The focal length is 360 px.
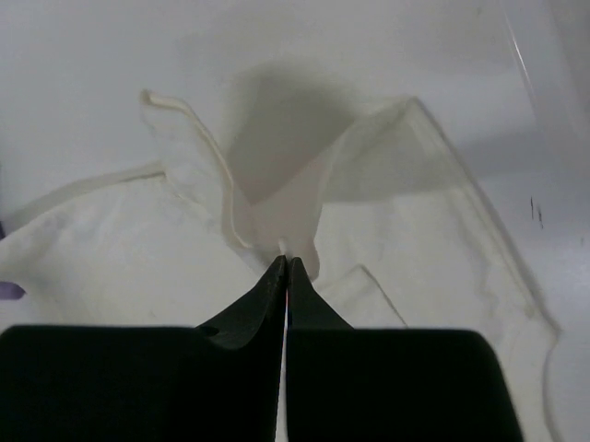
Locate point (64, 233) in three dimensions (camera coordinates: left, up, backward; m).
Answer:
(0.304, -0.019, -0.457)

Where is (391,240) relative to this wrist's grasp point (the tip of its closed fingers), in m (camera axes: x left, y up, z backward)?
(-0.073, 0.002, -0.129)

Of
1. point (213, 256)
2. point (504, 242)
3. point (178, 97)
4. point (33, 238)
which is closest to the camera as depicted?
point (504, 242)

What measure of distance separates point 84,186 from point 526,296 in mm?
446

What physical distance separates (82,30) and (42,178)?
196 mm

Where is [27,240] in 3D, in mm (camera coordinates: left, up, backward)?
(387, -31, -501)

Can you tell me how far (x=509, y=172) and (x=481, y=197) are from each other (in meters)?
0.023

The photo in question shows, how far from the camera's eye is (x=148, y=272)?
0.410m

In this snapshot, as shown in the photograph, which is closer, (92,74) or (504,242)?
(504,242)

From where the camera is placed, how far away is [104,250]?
433 mm

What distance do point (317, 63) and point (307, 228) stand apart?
0.129 m

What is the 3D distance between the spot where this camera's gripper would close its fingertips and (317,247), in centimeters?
15.9

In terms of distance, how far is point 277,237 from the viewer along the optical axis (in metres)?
0.322

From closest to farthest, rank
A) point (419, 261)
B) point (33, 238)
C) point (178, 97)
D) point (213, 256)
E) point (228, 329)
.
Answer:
1. point (228, 329)
2. point (419, 261)
3. point (178, 97)
4. point (213, 256)
5. point (33, 238)

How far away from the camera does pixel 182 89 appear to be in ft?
1.027

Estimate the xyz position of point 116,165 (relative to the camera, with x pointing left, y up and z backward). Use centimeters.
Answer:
(19.6, 5.6, -37.7)

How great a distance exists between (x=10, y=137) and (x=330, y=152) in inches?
16.49

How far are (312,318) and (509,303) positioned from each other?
0.746 feet

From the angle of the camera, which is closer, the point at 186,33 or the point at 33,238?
the point at 186,33

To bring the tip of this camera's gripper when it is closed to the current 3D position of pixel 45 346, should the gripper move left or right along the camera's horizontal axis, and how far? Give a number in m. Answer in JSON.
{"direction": "left", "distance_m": 0.018}

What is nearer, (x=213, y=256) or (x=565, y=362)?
(x=565, y=362)

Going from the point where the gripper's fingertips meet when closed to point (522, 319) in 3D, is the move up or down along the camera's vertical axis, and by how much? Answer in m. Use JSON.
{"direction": "down", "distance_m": 0.054}

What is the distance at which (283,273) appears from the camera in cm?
12.6

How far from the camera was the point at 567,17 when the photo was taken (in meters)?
0.195

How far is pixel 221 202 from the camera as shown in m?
0.333

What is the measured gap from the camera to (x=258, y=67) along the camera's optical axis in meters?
0.278

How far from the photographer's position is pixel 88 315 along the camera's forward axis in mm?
495
